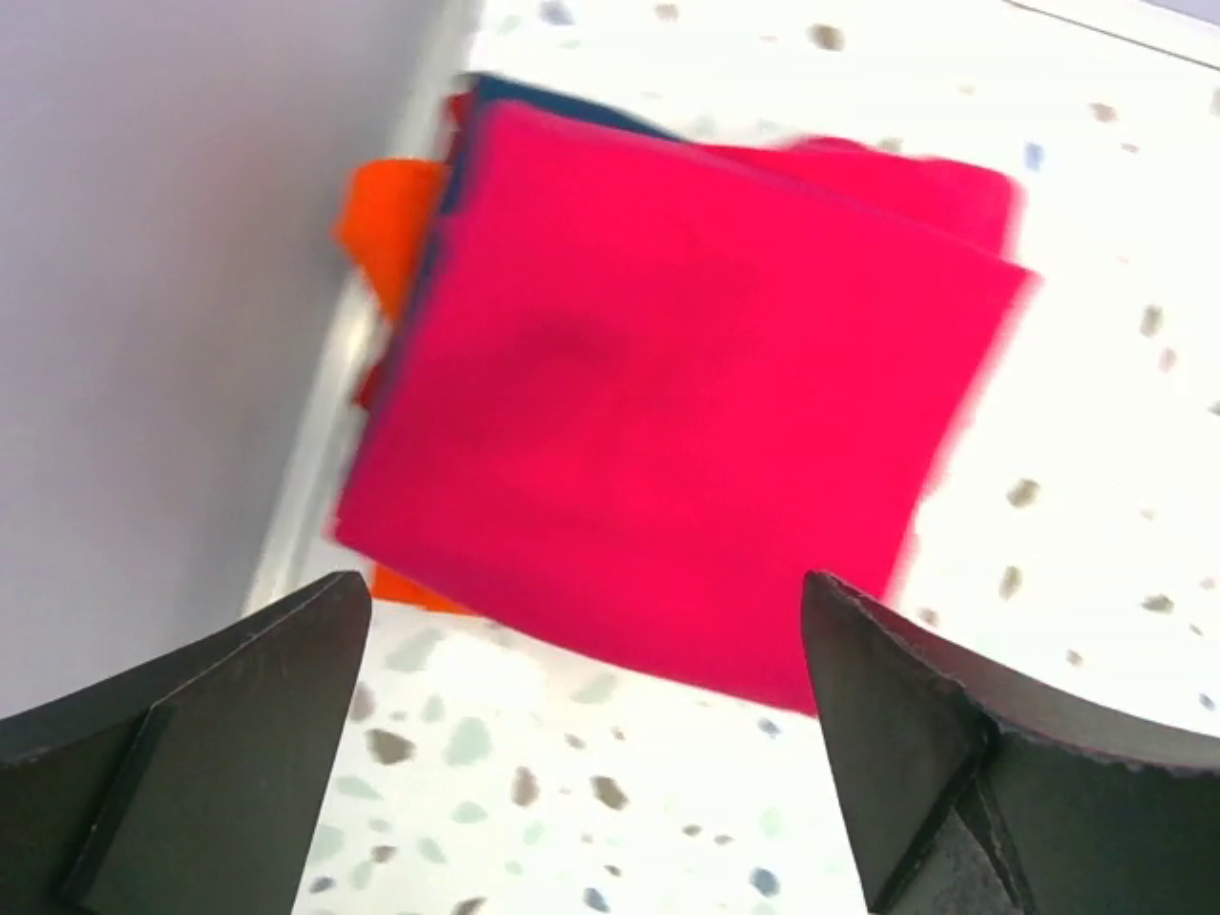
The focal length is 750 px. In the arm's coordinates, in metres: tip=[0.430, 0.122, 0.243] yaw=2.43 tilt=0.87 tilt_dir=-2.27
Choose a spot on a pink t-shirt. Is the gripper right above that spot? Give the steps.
Pink t-shirt: at (687, 401)
Spot straight below the gripper: (598, 537)
Gap right in the image ≈ 0.034 m
Gap up in the image ≈ 0.051 m
Image right, in the arm's axes = (cos(yaw), sin(yaw)) = (cos(2.43), sin(2.43)) = (-0.757, 0.653)
Image up, in the arm's axes = (-sin(yaw), cos(yaw)) = (-0.653, -0.757)
Move = gap right × image right + gap up × image up = 0.034 × (-0.757, 0.653) + 0.051 × (-0.653, -0.757) = (-0.059, -0.016) m
Target = tip + move = (0.430, 0.122) + (-0.059, -0.016) = (0.371, 0.106) m
Distance to move = √((-0.059)² + (-0.016)²) = 0.061 m
Lined up (within 0.02 m)? 0.061 ≥ 0.02, so no
